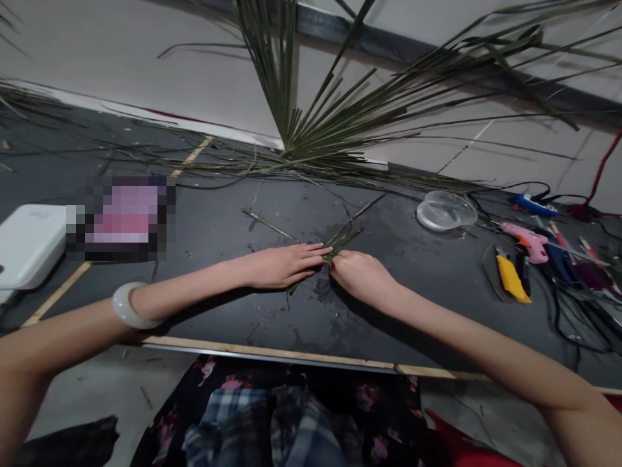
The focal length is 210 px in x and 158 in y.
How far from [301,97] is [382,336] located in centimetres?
62.2

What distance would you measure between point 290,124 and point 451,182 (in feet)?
1.491

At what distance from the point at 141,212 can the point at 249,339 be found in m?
0.295

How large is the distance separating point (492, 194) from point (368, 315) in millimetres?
639

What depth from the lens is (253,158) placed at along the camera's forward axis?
0.467 meters

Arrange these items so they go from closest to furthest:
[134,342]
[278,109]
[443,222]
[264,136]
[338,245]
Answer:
[134,342] → [338,245] → [278,109] → [443,222] → [264,136]

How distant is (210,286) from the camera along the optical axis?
23.8cm

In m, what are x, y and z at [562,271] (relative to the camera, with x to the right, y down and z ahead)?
(0.552, 0.110, 0.454)

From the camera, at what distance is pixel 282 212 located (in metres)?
0.390

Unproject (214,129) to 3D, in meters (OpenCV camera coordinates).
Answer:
(-0.240, -0.340, 0.512)

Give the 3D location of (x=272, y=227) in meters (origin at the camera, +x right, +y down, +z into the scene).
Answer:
(-0.068, -0.014, 0.363)

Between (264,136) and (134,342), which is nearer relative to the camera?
(134,342)

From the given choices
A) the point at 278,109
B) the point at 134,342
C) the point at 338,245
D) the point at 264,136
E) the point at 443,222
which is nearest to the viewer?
the point at 134,342

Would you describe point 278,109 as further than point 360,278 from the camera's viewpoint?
Yes

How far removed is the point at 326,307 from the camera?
0.963 feet

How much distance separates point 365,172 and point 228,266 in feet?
1.426

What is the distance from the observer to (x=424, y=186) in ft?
1.761

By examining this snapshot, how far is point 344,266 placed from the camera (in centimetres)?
25.5

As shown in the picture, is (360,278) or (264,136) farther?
(264,136)

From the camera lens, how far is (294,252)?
0.995ft

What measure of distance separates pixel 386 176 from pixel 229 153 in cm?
38.6

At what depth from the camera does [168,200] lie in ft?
1.140

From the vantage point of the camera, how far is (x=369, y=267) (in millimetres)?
253
